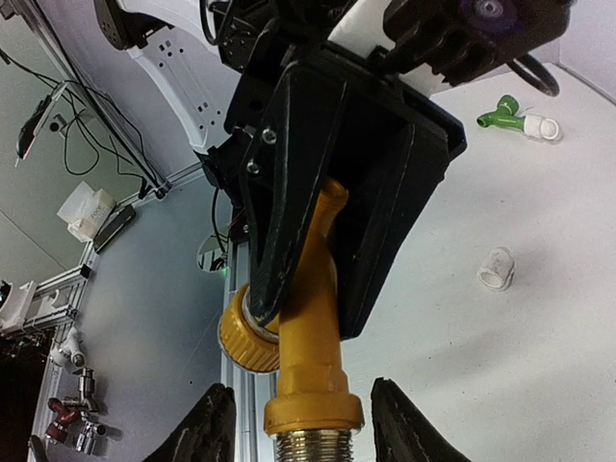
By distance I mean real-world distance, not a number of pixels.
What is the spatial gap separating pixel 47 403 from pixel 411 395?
0.622m

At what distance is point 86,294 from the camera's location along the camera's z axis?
64.1 centimetres

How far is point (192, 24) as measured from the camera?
23.9cm

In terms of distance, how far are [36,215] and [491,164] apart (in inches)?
69.20

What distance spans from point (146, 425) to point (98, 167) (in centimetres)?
66.1

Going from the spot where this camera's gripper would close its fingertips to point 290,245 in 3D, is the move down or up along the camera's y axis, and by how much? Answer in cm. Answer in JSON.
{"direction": "up", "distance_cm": 4.7}

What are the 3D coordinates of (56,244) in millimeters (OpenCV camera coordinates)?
(-1254, 69, 1384)

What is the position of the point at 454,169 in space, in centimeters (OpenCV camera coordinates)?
(24.1, -9.7, 47.7)

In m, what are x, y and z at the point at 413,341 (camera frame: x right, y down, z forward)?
(0.125, 0.122, 0.342)

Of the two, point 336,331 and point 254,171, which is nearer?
point 336,331

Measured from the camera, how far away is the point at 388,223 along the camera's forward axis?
108 mm

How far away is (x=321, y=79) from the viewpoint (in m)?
0.103

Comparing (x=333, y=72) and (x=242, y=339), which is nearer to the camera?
(x=333, y=72)

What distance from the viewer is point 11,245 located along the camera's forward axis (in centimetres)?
128.6

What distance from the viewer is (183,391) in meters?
0.395

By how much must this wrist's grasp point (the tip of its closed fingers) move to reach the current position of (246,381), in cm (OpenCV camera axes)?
(-6.8, 13.1, 27.8)

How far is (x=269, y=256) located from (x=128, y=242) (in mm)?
718

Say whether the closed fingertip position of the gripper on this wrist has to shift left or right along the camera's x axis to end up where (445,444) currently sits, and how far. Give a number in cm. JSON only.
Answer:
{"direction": "right", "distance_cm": 3.0}

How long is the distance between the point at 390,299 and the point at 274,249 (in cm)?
32.5

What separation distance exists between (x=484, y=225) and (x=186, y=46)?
18.14 inches

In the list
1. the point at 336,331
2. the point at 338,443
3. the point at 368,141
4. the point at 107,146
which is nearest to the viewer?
the point at 338,443

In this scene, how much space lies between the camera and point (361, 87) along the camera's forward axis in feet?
0.358

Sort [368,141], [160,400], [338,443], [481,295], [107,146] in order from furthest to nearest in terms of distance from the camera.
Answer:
[107,146] → [160,400] → [481,295] → [368,141] → [338,443]

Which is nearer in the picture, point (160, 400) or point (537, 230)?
point (537, 230)

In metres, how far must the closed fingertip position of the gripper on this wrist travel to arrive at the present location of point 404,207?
0.070

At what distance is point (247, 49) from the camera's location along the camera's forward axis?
0.680 feet

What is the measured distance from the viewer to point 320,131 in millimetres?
101
